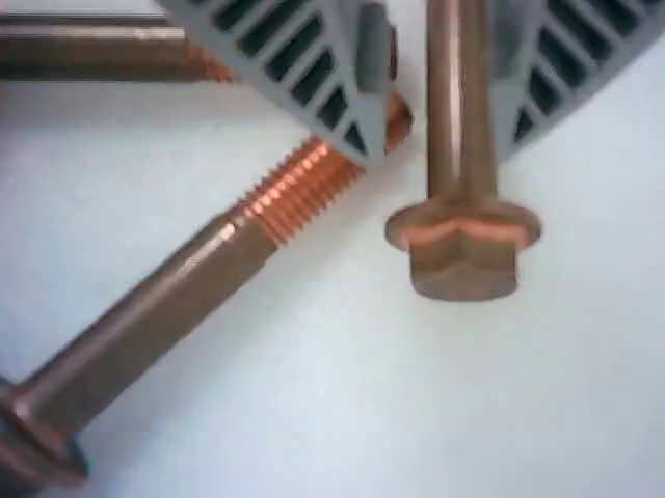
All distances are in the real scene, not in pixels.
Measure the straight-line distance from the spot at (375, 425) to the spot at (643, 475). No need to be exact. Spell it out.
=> four inches
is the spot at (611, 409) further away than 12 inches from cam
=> nope
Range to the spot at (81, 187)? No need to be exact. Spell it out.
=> six inches
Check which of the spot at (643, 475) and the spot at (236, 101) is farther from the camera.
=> the spot at (643, 475)
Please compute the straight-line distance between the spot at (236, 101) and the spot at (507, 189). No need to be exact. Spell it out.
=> four inches
